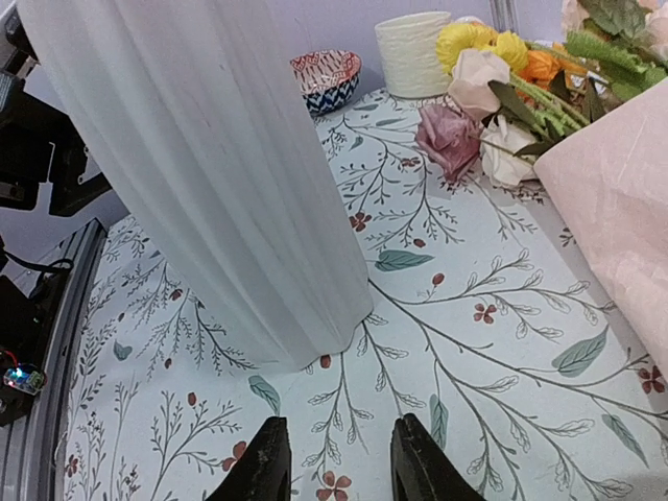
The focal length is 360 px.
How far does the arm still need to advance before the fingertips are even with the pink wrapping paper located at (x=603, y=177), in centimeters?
Approximately 6.1 centimeters.

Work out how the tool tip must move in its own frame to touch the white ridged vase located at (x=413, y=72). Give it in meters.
Using the gripper's own axes, the move from the fingertips to the white ridged vase located at (x=413, y=72) is 0.084 meters to the right, 0.111 meters up and 0.326 meters forward.

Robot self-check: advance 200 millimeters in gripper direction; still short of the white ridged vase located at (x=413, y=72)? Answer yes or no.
yes

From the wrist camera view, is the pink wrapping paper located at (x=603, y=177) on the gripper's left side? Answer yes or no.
no

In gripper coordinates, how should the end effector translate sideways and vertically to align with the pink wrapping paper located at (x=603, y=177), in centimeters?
It's 11.6 centimeters to the right and 6.3 centimeters up.

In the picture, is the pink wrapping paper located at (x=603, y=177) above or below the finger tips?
In the picture, the pink wrapping paper located at (x=603, y=177) is above the finger tips.

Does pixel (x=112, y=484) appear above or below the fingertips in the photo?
Pixel (x=112, y=484) appears below the fingertips in the photo.

